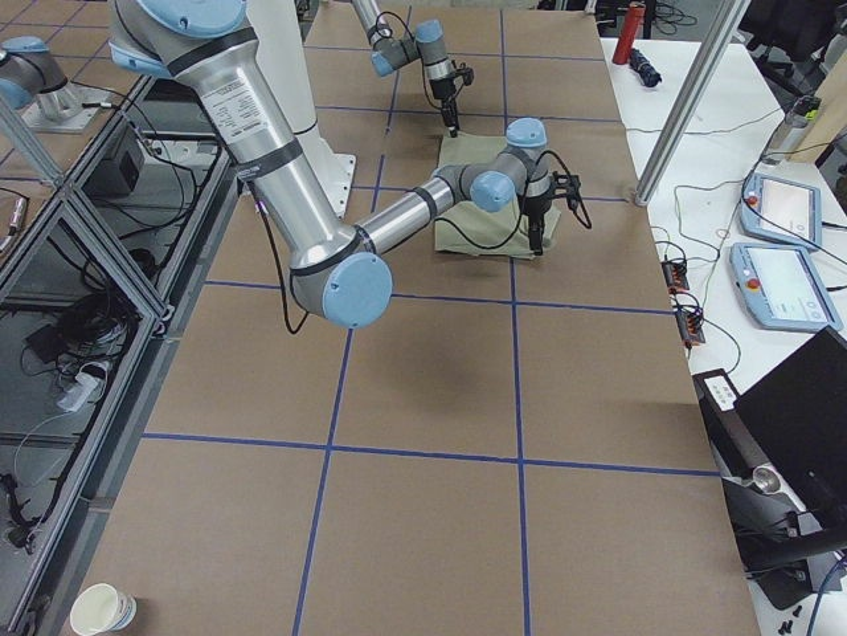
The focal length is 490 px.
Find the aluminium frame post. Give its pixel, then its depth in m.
(728, 20), 1.011 m
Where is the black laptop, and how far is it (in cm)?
(796, 414), 87.5 cm
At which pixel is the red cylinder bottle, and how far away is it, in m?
(631, 20), 1.950 m
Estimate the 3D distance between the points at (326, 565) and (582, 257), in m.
0.96
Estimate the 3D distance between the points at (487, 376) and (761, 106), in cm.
170.6
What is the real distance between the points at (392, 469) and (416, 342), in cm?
30.3
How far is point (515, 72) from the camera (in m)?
1.86
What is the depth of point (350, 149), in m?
1.58
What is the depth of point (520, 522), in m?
0.94
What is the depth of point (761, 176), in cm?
163.2
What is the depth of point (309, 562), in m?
0.90
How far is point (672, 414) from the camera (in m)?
1.06
